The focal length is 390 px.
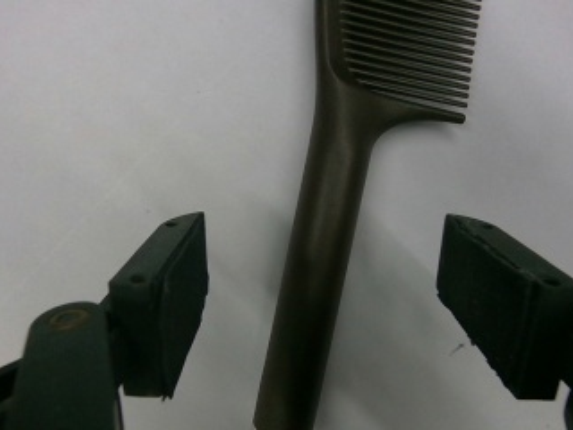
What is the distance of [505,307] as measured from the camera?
0.073m

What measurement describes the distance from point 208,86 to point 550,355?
11.2 cm

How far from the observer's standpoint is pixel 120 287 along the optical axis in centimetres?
6.4

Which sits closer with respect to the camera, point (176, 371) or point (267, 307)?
point (176, 371)

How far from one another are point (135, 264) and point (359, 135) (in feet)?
0.239

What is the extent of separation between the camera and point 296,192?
127mm

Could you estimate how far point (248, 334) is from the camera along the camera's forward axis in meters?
0.133

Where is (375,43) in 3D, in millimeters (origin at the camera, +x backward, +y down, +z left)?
(-115, -51, -26)

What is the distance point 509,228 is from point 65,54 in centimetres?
15.5

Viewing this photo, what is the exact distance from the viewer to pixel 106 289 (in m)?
0.133

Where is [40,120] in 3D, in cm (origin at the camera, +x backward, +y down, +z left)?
(-12.8, -3.1, 8.1)

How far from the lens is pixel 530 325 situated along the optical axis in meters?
0.066

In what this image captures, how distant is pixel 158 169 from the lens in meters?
0.128

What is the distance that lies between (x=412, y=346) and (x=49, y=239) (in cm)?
12.8

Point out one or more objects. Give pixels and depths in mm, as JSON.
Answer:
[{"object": "handle", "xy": [339, 189], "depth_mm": 115}]

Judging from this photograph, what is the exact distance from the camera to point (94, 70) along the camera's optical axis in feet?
0.411

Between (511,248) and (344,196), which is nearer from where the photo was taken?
(511,248)
